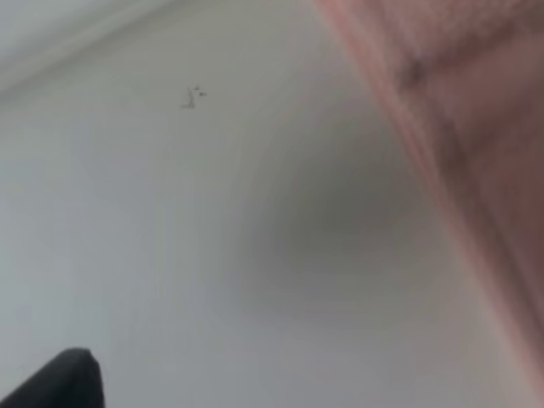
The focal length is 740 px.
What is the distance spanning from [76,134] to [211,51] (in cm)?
3.2

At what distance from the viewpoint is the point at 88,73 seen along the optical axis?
0.486 ft

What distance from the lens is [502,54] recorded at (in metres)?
0.141

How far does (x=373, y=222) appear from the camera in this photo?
6.13 inches

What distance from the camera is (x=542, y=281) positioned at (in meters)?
0.153

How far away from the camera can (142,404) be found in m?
0.165

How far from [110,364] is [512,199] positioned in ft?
0.303

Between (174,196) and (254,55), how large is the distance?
0.034m

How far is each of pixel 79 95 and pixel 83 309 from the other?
0.148 ft

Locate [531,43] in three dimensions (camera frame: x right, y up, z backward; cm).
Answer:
(5.0, 3.1, -14.0)

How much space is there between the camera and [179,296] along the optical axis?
160 mm

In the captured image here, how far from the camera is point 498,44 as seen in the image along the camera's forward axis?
14.0cm

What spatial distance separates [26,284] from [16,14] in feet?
0.178

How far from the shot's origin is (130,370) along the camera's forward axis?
16.3 centimetres

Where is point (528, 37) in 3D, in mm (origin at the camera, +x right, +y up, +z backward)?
(49, 32, -140)

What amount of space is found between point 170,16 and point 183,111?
1.9 cm

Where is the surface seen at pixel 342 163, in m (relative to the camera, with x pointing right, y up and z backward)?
(0.015, 0.008, -0.153)

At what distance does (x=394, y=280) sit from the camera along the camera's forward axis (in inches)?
6.22
